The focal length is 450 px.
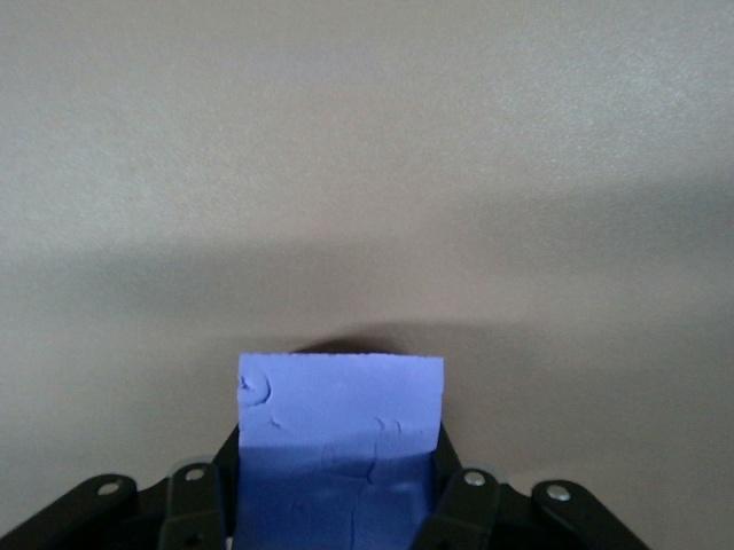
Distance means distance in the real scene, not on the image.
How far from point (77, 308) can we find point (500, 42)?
0.651 ft

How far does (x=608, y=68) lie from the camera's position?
0.154m

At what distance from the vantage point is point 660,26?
151 millimetres

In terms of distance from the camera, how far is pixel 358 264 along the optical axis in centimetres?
17.4

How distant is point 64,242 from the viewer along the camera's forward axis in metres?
0.183

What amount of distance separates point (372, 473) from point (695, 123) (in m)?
0.161

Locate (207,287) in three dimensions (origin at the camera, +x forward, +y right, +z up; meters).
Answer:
(0.181, -0.067, -0.003)

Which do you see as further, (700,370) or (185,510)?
(700,370)

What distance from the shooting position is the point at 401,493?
4.99 inches

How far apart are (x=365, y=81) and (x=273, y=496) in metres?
0.141

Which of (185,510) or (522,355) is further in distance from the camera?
(522,355)

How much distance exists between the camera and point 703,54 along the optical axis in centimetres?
15.1

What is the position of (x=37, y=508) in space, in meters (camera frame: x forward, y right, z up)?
(0.207, -0.156, -0.107)

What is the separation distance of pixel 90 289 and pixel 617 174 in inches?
8.40

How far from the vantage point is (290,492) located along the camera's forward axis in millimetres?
124

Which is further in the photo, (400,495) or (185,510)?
(400,495)

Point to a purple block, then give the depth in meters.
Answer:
(338, 418), 0.125 meters

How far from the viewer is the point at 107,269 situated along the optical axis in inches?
7.21
